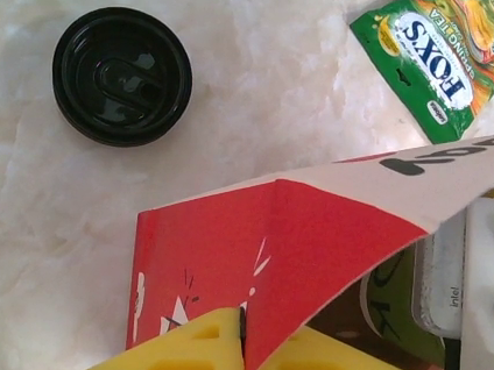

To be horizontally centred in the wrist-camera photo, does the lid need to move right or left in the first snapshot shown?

right

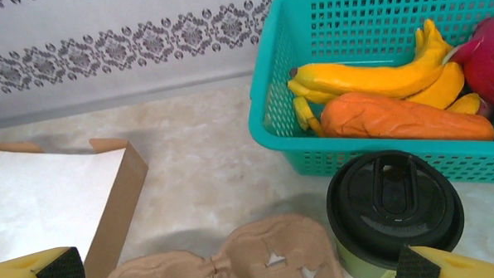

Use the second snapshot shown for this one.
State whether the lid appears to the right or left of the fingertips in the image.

right

